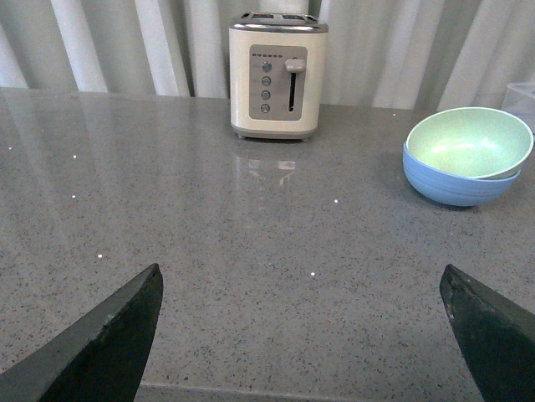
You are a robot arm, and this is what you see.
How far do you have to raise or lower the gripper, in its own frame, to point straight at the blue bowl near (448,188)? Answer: Shift 103 mm down.
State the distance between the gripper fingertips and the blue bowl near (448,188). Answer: The blue bowl near (448,188) is 344 mm away.
